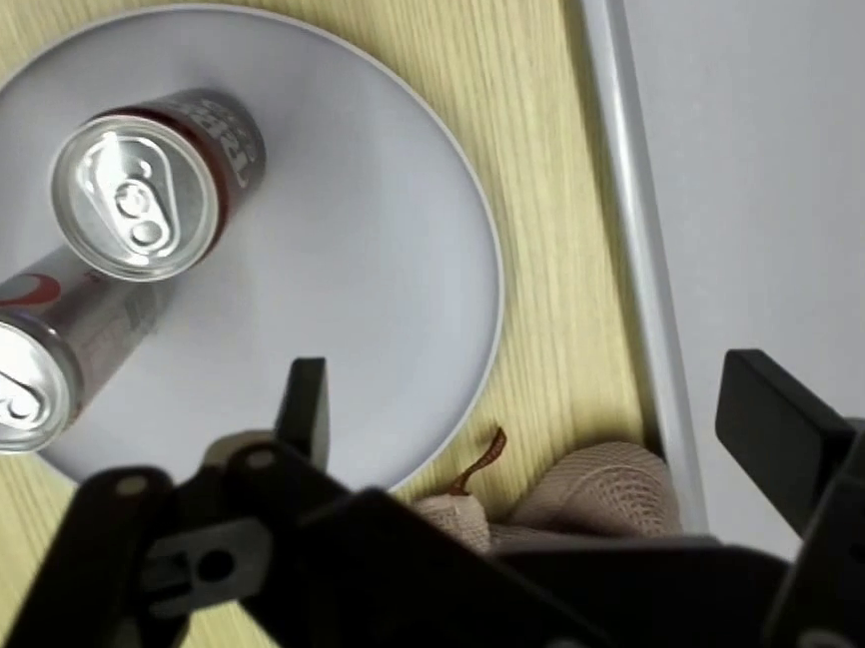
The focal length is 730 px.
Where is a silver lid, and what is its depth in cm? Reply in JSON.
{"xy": [134, 185], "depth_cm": 23.3}
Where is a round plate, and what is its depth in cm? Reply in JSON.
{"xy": [347, 275], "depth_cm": 35.5}
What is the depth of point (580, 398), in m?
0.385
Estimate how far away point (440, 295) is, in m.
0.357
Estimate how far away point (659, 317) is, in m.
0.351
